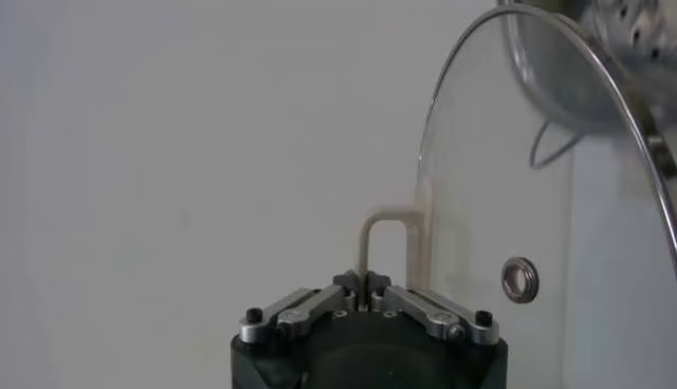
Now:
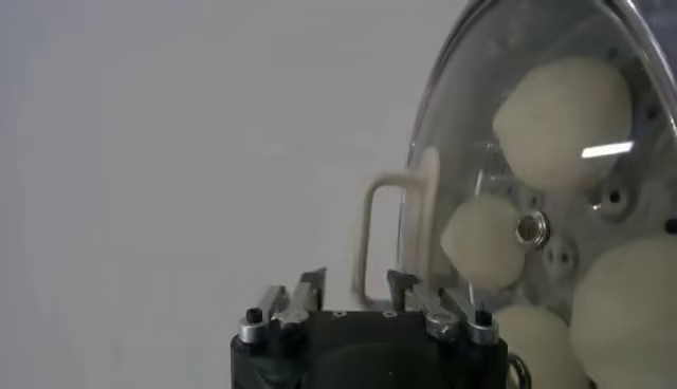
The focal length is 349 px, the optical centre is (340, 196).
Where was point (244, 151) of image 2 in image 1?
out of view
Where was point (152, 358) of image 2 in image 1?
[236, 231]
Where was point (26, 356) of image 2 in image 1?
[124, 242]
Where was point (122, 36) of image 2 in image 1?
out of view
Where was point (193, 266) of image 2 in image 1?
[256, 131]
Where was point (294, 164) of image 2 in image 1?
out of view
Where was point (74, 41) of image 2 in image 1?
out of view
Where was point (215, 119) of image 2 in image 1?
out of view
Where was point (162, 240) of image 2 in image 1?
[219, 108]
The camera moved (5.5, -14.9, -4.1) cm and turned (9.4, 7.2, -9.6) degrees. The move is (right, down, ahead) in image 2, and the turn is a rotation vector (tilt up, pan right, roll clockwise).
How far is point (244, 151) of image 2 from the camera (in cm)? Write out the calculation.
In image 1: out of view, so can't triangulate
Depth by eye ≈ 55.4 cm
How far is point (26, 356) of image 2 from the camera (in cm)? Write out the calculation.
In image 1: (124, 242)
Lens distortion: small
Corrected for the turn = (124, 242) rotated by (-9.4, -7.2, 9.6) degrees = (40, 263)
Disparity in y = 263 − 356 = -93 px
Pixels from centre = 263 − 196 = 67 px
Depth = (focal length × move down − pixels from centre × move ahead) / disparity = (349 × (-14.9) − 67 × (-4.1)) / (-93) = (-5200.1 − (-274.7)) / (-93) = -4925.4 / (-93) = 53.0 cm
